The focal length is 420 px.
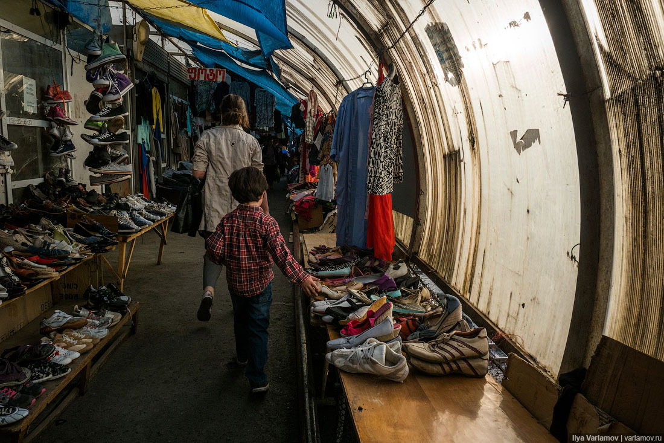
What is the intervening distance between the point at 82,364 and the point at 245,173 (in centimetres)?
176

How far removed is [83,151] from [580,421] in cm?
766

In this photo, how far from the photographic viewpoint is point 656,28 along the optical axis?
1.60 meters

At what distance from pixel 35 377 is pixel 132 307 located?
1468mm

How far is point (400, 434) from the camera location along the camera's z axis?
1.76 meters

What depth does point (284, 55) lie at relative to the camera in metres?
9.12

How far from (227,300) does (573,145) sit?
14.1ft

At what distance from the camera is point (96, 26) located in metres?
6.19

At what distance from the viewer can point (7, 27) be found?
4.68 meters

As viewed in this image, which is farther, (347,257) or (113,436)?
(347,257)

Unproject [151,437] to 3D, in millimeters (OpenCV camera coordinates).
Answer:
(-1171, 1400, 2693)

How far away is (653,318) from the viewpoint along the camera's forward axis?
1771mm

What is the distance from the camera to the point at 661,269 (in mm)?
1738

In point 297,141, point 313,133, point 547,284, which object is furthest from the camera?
point 297,141

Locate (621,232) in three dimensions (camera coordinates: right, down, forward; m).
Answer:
(1.34, 0.05, 1.92)

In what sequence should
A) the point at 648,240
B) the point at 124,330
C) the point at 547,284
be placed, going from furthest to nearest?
the point at 124,330 → the point at 547,284 → the point at 648,240

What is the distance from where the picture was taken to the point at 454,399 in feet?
6.81

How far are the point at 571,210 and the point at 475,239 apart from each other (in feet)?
4.32

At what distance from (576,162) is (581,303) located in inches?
28.6

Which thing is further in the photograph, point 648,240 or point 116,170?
point 116,170

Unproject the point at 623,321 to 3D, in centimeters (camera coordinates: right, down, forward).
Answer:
(135, 46, 192)

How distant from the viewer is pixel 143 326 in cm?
443

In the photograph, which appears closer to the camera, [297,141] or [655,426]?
[655,426]
